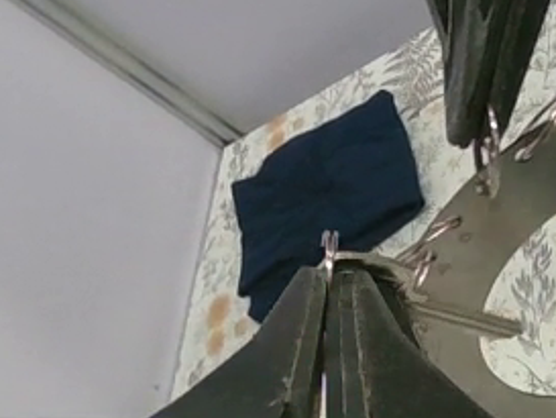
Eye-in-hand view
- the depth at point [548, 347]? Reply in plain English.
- Around 21.3in.
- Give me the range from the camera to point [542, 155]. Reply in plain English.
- That's 5.9in.
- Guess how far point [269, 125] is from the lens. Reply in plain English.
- Roughly 39.4in.
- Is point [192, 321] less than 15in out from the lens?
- no
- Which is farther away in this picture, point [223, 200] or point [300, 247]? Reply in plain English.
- Point [223, 200] is further away.
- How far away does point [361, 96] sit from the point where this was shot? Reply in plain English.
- Maybe 34.5in.
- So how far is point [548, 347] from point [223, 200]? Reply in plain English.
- Estimated: 21.0in.
